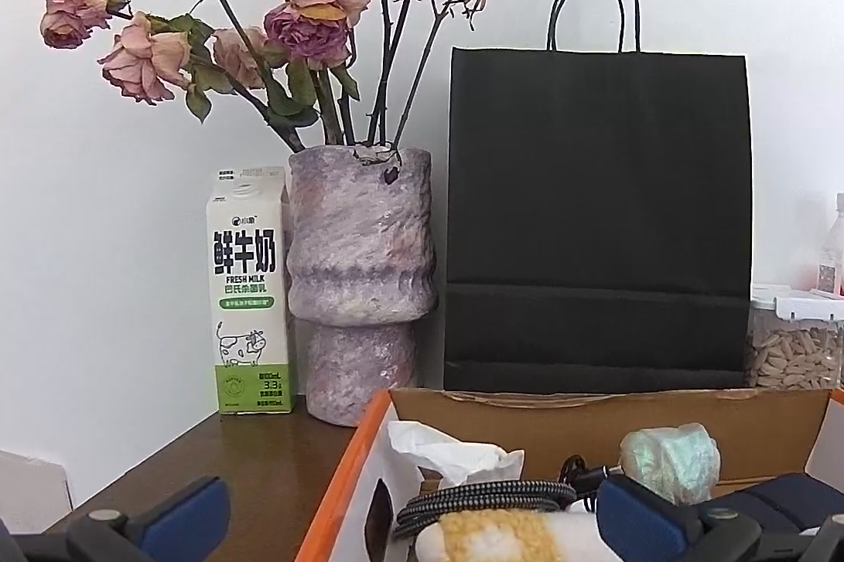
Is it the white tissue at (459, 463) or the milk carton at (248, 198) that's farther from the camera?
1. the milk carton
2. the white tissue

1. the milk carton

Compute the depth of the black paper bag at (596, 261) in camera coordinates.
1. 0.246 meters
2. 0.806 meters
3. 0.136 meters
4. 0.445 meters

4. 0.445 meters

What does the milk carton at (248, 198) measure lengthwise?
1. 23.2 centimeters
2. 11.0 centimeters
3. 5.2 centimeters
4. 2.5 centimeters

1. 23.2 centimeters

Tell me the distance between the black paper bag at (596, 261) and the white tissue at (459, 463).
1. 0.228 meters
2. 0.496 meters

1. 0.228 meters

